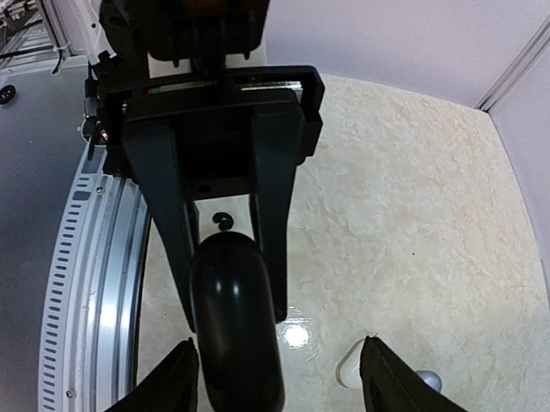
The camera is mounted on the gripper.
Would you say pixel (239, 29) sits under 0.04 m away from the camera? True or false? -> false
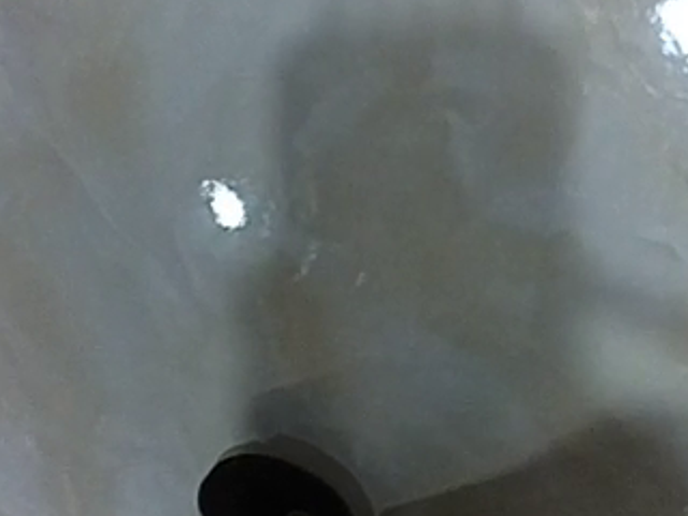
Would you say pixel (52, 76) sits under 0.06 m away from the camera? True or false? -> false
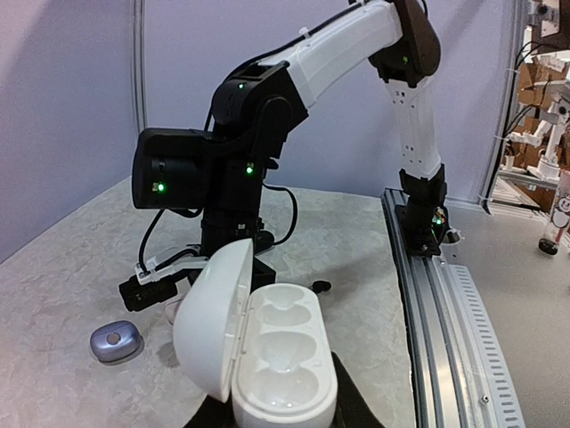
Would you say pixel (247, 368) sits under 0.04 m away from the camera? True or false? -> false
